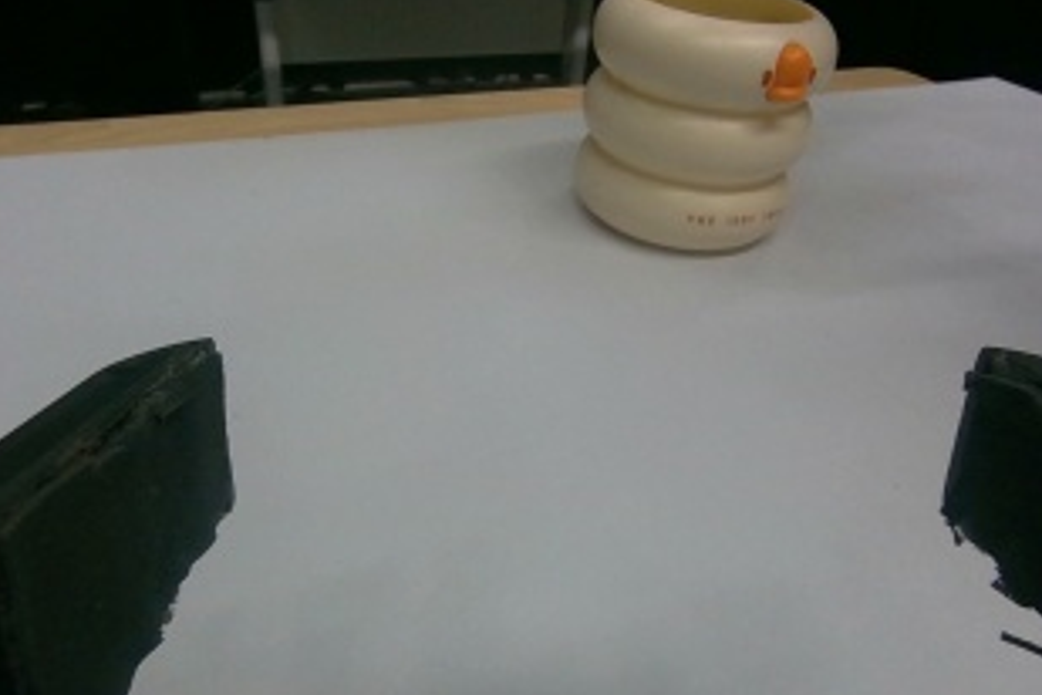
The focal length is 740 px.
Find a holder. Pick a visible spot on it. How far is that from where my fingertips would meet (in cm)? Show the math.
Where the fingertips would meet: pixel (581, 394), depth ≈ 11.4 cm
Holder: pixel (699, 106), depth ≈ 29.1 cm
Ahead = object depth − fingertip depth = 29.1 − 11.4 = 17.7 cm
Right of the fingertips ≈ 6.2 cm
Down from the fingertips ≈ -10.3 cm
Total distance = √(ahead² + right² + down²) = √(17.7² + 6.2² + (-10.3)²) = 21.4 cm
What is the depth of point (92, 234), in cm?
30.4
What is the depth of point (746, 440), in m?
0.24
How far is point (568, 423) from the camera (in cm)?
23.8
